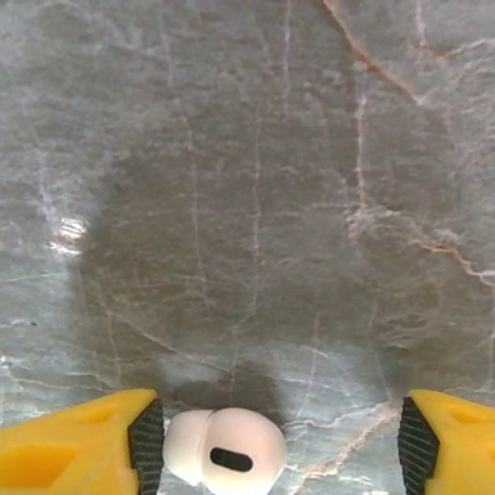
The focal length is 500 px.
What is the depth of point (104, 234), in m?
0.083
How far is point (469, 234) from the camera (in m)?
0.082
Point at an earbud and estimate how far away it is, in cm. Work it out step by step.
Location: (230, 449)
Edge pixels: (195, 485), (268, 420)
Apparent span = sqrt((268 - 195)^2 + (485 - 420)^2) = 98 px
Real span: about 1.7 cm
Depth = focal length * real span / apparent span = 500 * 1.7 / 98 = 8.7 cm
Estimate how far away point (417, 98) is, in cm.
7.4
